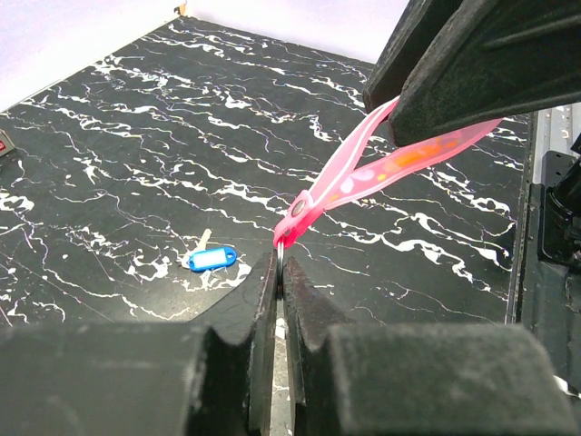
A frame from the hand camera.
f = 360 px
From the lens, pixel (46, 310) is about 12.7 in away.
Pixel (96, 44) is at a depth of 25.4 in.
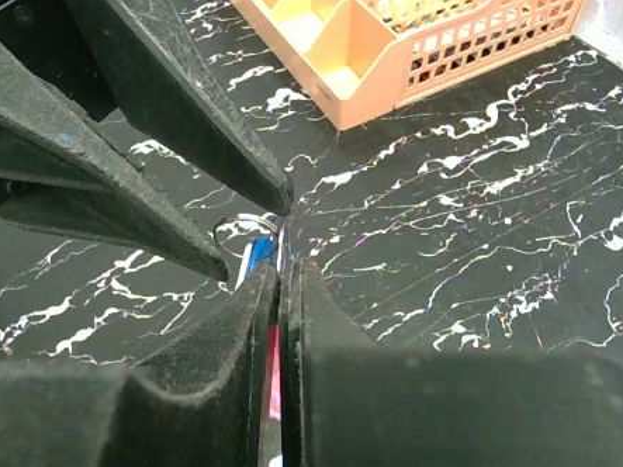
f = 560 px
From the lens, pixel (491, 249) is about 18.5 in away.
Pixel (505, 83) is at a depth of 23.2 in.
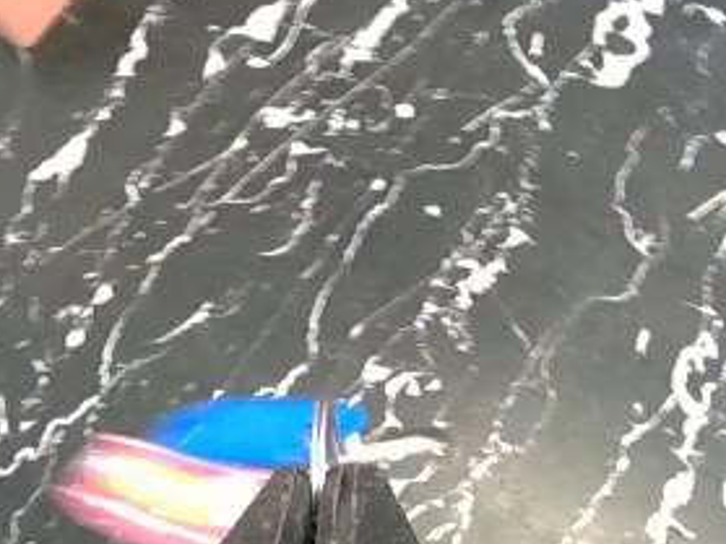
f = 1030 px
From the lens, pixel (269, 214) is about 17.6 in away.
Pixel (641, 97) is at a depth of 17.4 in.
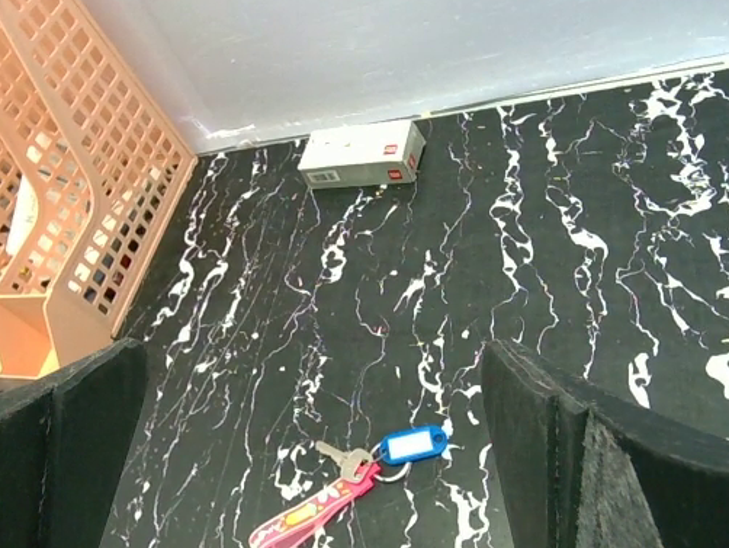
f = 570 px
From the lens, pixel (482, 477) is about 14.8 in away.
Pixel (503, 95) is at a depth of 22.8 in.
